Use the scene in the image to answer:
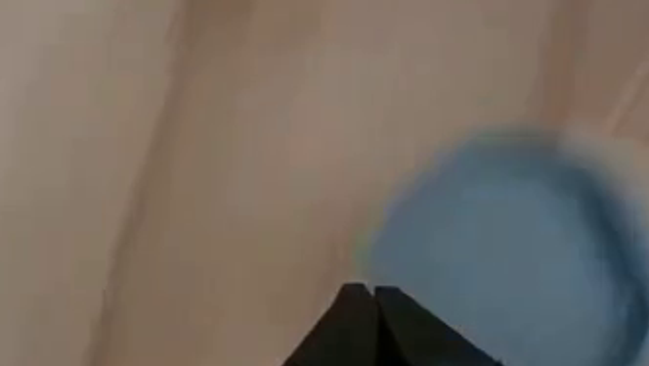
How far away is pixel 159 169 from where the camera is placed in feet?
0.688

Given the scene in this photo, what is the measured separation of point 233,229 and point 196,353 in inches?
1.64

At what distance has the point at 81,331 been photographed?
0.199 m

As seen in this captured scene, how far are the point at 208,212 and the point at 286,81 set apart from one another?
0.052 metres

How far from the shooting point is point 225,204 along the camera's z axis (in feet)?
0.690

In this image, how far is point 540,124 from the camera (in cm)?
22.7

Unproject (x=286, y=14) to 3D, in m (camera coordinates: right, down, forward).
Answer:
(-0.013, -0.058, 0.222)

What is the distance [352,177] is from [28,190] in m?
0.106

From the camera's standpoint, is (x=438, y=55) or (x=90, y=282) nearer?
(x=90, y=282)

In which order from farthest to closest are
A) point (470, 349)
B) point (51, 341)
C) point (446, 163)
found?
point (446, 163)
point (51, 341)
point (470, 349)

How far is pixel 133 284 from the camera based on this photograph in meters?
0.203

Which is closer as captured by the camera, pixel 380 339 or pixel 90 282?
pixel 380 339

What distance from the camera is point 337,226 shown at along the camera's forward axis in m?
0.213

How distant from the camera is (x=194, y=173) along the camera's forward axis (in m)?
0.211

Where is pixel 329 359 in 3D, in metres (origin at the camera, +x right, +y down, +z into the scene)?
(0.001, 0.021, 0.075)

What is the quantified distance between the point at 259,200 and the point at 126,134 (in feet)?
0.161

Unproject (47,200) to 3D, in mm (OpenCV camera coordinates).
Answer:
(-90, 6, 204)

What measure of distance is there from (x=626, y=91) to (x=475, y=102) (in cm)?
5.8

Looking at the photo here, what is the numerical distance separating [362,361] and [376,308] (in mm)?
20

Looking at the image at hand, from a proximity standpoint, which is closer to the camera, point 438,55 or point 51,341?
point 51,341

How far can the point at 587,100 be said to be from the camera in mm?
230

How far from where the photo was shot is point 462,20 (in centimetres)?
22.9

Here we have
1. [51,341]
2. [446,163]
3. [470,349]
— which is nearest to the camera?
[470,349]
